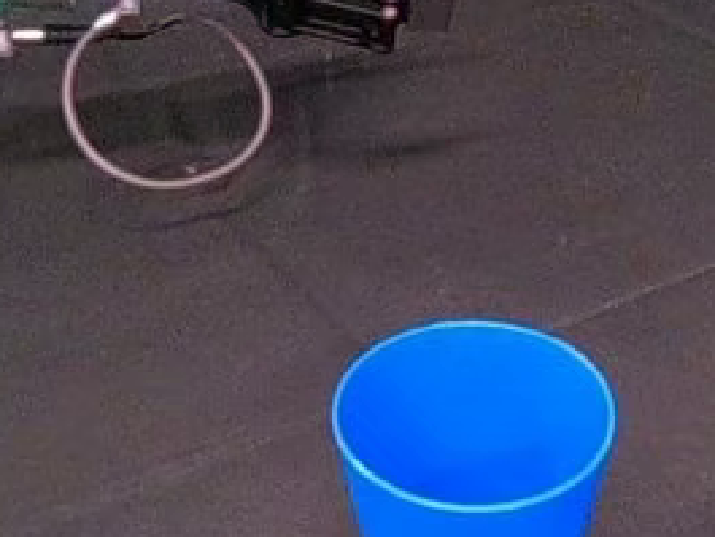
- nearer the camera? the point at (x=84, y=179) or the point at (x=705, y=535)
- That's the point at (x=705, y=535).
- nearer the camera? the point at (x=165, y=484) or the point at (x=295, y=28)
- That's the point at (x=165, y=484).
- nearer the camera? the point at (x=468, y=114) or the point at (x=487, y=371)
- That's the point at (x=487, y=371).
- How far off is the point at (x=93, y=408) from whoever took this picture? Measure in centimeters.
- Its depth is about 36.9cm.
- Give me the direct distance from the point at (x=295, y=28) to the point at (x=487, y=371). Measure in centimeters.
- The distance is about 21.6cm.
